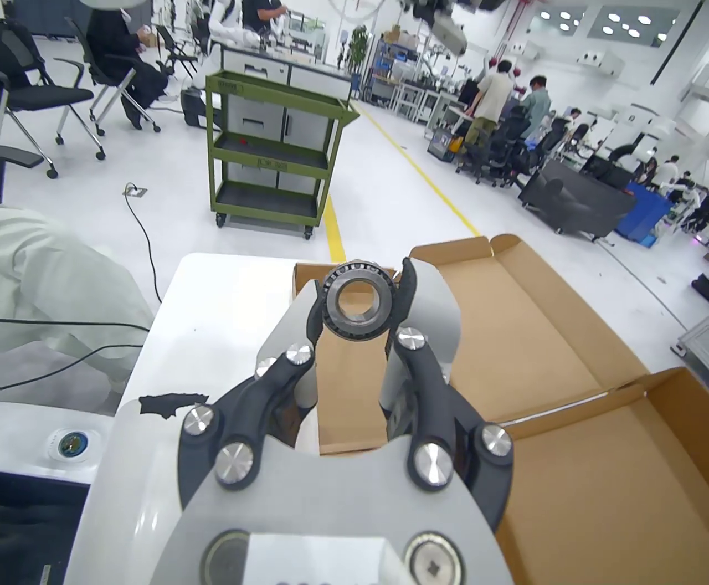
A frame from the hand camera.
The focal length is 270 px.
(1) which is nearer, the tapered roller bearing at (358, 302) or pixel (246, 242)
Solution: Of the two, the tapered roller bearing at (358, 302) and pixel (246, 242), the one nearest the camera is the tapered roller bearing at (358, 302).
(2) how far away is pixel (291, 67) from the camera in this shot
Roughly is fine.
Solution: Pixel (291, 67) is at a depth of 4 feet.
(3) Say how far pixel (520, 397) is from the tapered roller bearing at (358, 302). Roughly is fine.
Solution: The actual distance between pixel (520, 397) and the tapered roller bearing at (358, 302) is close to 1 foot.
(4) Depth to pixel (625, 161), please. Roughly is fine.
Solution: The distance from the camera to pixel (625, 161) is 8 feet.
